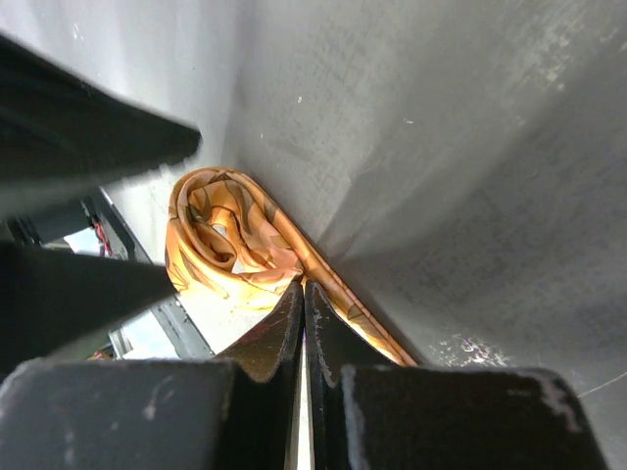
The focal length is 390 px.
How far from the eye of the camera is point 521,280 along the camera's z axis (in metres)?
0.088

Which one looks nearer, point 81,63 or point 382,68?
point 382,68

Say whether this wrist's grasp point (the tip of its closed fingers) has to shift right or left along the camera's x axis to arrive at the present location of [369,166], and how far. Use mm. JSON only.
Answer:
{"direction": "right", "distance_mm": 19}

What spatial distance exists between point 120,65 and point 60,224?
10.37 inches

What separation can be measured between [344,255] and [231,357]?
0.064 metres

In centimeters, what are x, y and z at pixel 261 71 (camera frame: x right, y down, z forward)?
(-1.7, -5.4, 12.4)

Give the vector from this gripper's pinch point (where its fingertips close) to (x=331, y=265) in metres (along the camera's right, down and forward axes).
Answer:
(0.010, -0.010, -0.007)

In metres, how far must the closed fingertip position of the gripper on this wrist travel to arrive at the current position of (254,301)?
0.021

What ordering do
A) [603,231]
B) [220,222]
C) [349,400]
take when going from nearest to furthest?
[349,400], [603,231], [220,222]

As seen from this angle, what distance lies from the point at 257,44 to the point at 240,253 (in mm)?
75

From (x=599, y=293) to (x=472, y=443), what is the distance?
0.211 feet

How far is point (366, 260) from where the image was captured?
126 millimetres

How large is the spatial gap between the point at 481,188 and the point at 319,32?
58 mm

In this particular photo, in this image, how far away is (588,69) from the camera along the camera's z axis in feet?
0.204

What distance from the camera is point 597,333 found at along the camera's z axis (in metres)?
0.080

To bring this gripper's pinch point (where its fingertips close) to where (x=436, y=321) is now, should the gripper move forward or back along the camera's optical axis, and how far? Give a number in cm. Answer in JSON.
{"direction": "back", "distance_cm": 3.5}

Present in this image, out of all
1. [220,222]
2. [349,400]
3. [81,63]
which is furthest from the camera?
[81,63]

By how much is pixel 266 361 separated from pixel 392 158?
0.195 feet

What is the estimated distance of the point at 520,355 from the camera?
0.318ft

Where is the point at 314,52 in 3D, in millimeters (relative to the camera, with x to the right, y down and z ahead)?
(0, -51, 104)

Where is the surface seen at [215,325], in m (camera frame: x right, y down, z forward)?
(-0.076, 0.068, 0.297)

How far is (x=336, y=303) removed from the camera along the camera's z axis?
0.142 meters

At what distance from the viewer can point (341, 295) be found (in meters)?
0.140

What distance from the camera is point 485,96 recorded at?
0.076 metres

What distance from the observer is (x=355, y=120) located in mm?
104

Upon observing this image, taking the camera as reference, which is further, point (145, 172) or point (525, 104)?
point (145, 172)

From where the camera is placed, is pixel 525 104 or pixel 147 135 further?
pixel 147 135
